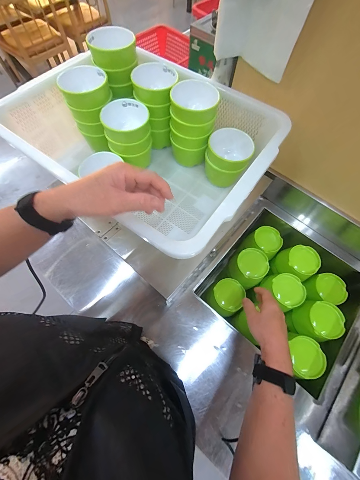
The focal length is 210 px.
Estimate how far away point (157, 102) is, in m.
0.50
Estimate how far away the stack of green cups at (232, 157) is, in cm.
52.8
